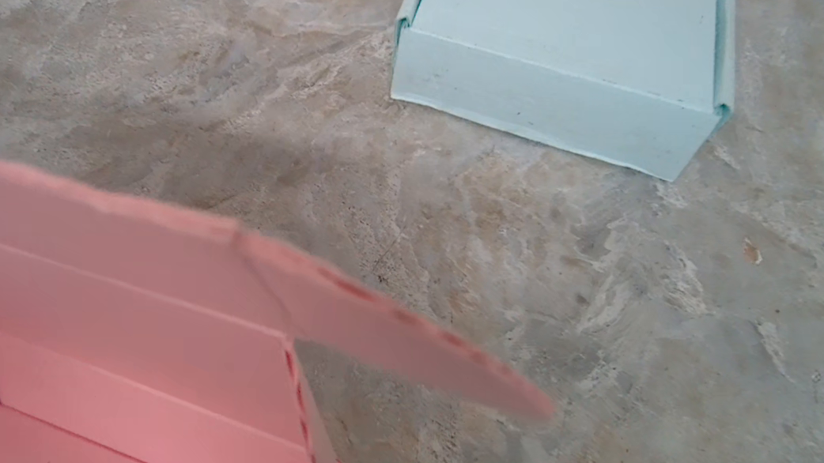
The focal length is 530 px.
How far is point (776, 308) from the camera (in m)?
0.24
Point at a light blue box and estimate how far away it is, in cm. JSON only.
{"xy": [563, 32], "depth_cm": 25.9}
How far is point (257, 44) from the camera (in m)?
0.31
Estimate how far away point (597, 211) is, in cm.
26.1
